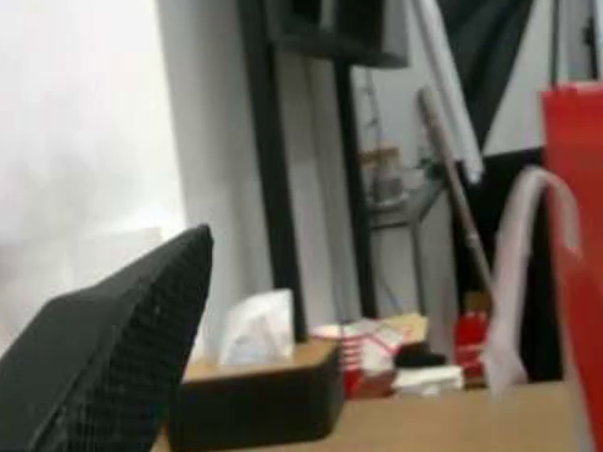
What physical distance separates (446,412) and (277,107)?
0.46m

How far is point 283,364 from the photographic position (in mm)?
786

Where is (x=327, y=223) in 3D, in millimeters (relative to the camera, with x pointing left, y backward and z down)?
(-68, -1458, -5)

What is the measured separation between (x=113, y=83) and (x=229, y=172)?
20.7 centimetres

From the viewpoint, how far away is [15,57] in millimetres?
957

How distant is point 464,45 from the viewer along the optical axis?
1.32 m

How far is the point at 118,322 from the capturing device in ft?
0.30

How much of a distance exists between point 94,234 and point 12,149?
6.34 inches

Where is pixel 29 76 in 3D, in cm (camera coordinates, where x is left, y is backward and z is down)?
(39.2, -95.3, -16.6)

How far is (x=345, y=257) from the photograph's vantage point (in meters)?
1.56

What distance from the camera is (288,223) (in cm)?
101.1

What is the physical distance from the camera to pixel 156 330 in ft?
0.33

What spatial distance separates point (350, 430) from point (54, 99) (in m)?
0.57

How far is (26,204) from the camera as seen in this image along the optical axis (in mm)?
986

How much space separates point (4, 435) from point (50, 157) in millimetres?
949

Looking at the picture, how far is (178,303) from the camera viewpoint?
10.9cm

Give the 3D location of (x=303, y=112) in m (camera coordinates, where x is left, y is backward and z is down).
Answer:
(-0.012, -1.352, -0.191)

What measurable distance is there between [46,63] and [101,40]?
0.10 meters
